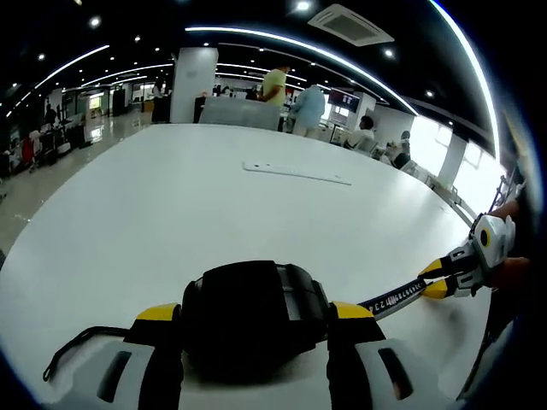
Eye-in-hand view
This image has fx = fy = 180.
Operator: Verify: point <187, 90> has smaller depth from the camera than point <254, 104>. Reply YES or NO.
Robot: NO
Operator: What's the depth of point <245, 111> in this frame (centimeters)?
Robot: 95.0
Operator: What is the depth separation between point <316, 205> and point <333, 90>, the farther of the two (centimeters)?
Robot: 408.6
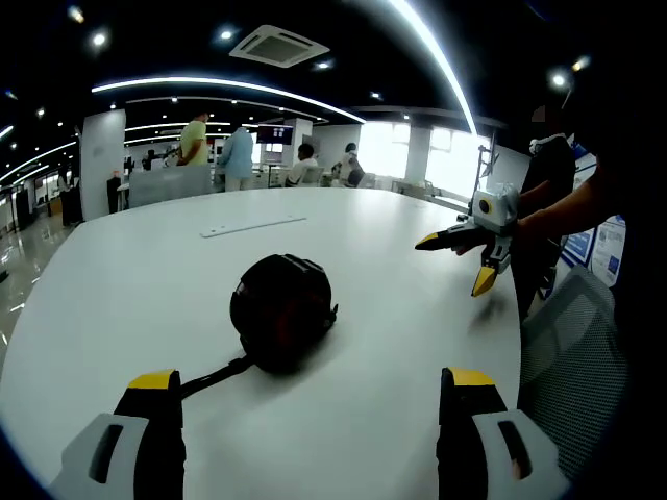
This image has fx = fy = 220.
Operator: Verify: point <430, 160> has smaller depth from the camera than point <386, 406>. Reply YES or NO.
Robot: NO
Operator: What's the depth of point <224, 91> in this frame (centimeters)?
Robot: 323.9
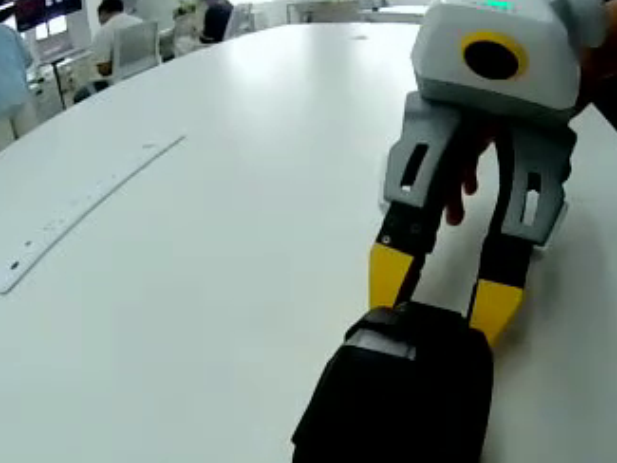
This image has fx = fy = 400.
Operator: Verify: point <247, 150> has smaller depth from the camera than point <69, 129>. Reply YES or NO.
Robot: YES
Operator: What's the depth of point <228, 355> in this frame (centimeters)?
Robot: 20.7
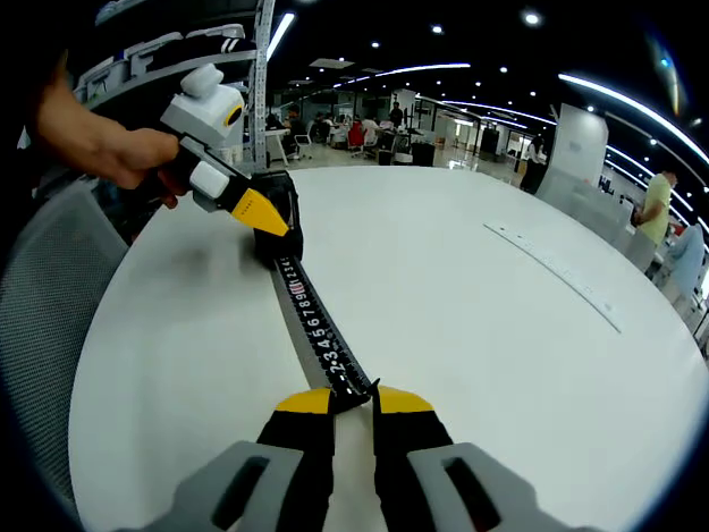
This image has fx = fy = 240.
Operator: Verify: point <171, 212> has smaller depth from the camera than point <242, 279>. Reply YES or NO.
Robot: NO
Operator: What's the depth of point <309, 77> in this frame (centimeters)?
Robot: 468.8
